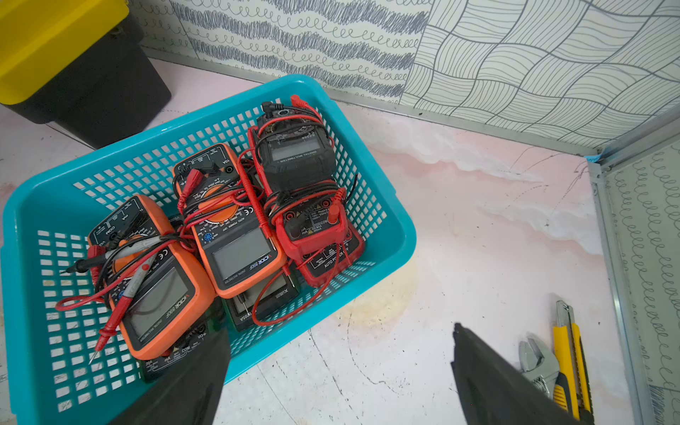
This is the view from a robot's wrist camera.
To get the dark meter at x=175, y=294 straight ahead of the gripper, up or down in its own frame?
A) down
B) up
A
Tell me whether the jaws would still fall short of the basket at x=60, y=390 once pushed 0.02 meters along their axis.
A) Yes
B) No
A
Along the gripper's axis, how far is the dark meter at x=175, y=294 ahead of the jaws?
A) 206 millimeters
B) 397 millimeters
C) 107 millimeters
C
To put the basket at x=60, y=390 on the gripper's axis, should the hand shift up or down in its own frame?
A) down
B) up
A
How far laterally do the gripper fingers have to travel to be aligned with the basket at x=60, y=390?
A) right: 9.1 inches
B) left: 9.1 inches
B
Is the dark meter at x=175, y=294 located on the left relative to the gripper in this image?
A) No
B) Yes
B
